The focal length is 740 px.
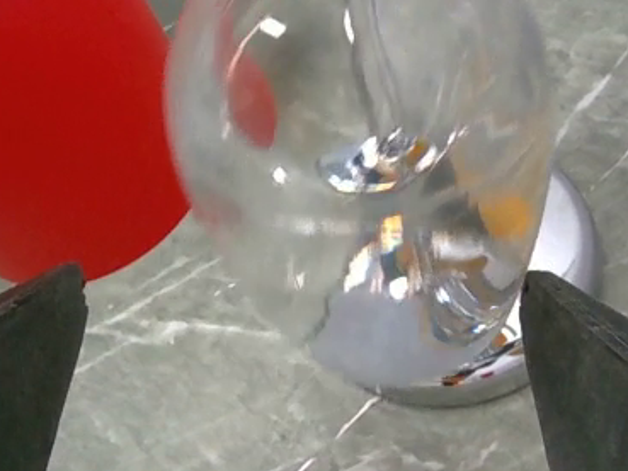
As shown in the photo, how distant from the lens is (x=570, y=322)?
4.63 inches

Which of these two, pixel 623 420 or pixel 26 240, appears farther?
pixel 26 240

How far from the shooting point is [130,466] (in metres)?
0.367

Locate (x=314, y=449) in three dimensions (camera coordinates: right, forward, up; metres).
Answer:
(0.000, 0.341, -0.097)

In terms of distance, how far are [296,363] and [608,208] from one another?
6.78 inches

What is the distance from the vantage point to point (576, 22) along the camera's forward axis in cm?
44.1

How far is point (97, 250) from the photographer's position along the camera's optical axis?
0.643ft

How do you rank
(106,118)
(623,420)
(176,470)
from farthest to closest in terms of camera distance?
(176,470) → (106,118) → (623,420)

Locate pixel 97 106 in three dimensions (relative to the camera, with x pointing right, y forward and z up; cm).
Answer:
(-5.0, 17.1, 3.0)

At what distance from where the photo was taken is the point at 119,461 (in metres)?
0.370

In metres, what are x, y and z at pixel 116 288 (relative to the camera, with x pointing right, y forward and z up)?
(-0.115, 0.436, -0.030)

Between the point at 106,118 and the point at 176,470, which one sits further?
the point at 176,470

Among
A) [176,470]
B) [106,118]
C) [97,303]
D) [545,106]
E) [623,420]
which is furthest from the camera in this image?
[97,303]

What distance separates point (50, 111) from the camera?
0.545ft

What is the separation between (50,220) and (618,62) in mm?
344

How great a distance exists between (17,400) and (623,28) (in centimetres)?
41.1

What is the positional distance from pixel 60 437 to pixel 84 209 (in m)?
0.243

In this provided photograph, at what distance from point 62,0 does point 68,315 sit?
6.9cm

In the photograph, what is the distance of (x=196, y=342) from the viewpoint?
1.298ft

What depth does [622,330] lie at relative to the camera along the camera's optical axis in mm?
109

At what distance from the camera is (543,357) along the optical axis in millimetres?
132

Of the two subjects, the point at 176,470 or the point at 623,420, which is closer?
the point at 623,420

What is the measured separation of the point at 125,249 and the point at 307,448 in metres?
0.178
